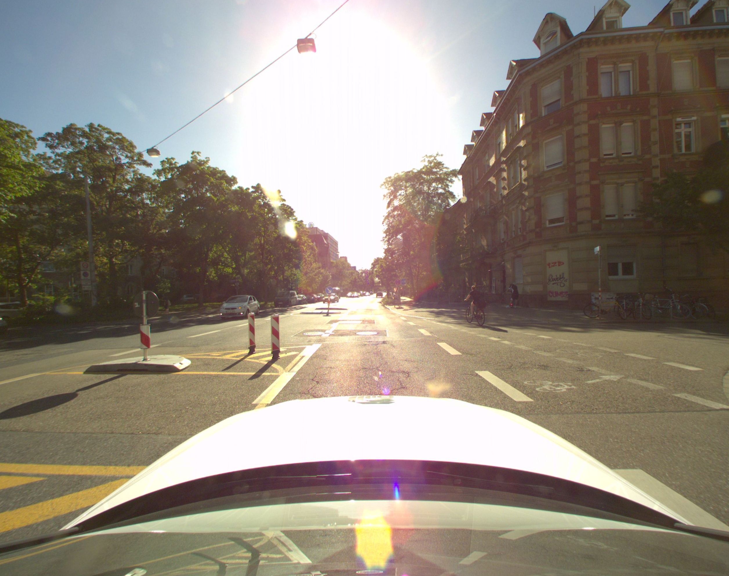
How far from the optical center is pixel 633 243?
1615 cm

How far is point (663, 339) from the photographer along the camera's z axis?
7750 mm

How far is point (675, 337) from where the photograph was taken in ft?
26.5

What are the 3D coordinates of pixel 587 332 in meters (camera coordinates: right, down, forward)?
(7.40, 1.47, 9.25)

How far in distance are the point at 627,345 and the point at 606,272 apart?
12.1 m

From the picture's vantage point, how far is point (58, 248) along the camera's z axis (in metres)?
21.4

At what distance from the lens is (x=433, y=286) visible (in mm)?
33518

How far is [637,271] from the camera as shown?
16197 mm

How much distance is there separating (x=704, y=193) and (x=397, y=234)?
27.7 metres

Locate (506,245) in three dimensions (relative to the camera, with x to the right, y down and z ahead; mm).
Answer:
(11398, -3336, 22418)

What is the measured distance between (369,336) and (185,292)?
55441 millimetres

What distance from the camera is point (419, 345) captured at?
7916 millimetres

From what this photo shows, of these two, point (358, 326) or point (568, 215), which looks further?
point (568, 215)

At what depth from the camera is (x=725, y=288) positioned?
15659 mm

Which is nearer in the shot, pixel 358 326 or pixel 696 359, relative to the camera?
pixel 696 359

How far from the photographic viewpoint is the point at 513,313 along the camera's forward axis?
616 inches

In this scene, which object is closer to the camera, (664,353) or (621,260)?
(664,353)

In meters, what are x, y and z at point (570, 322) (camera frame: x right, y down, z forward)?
(8.97, 1.48, 12.12)

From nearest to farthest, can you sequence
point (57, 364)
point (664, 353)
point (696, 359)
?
point (696, 359) < point (664, 353) < point (57, 364)

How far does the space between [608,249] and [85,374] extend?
22699 mm

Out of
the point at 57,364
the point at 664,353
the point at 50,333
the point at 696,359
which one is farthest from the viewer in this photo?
the point at 50,333

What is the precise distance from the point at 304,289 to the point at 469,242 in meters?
40.2

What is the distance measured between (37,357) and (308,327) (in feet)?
25.6
